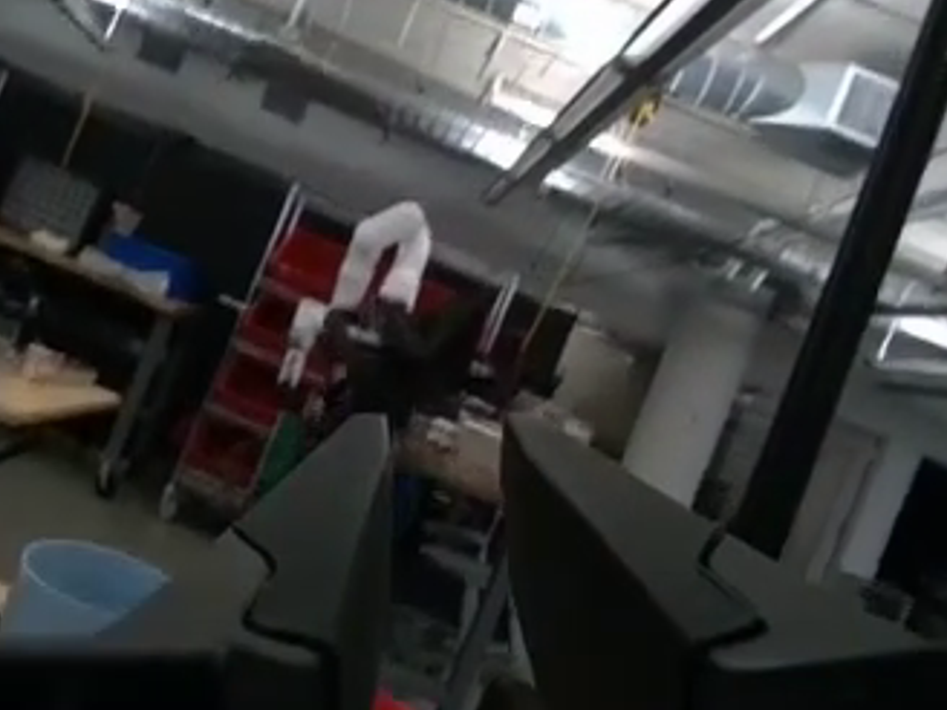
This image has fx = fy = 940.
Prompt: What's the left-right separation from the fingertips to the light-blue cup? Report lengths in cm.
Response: left by 13.6 cm

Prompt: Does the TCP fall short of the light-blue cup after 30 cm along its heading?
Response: nope

